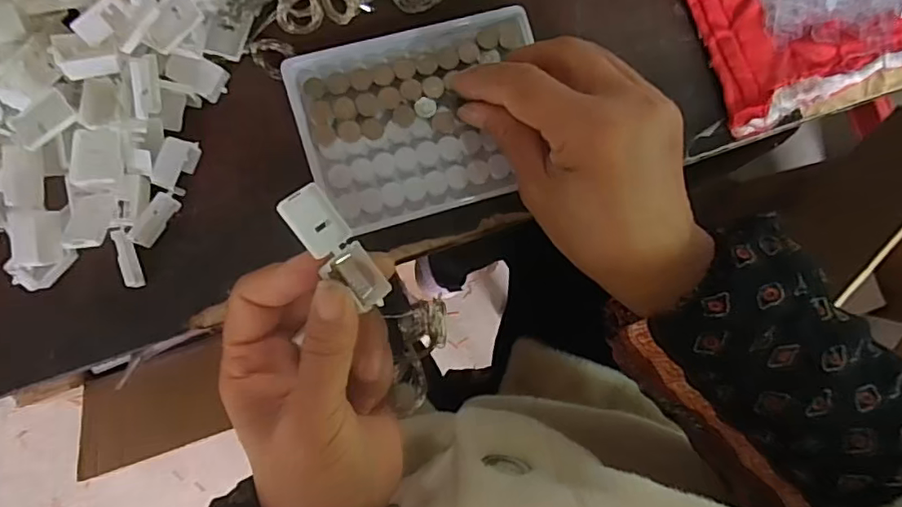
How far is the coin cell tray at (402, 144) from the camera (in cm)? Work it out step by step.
Edges: (288, 102), (534, 40)
Physical size ≈ 13.1 cm
Size in the image = √((534 - 288)² + (102 - 40)²) = 254 px
Focal length ≈ 570 px
Depth = focal length × physical size / size in the image = 570 × 13.1 / 254 = 29.4 cm
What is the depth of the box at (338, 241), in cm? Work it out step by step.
Edges: (294, 192), (377, 307)
Physical size ≈ 5.9 cm
Size in the image = √((377 - 294)² + (307 - 192)²) = 142 px
Depth = focal length × physical size / size in the image = 570 × 5.9 / 142 = 23.7 cm
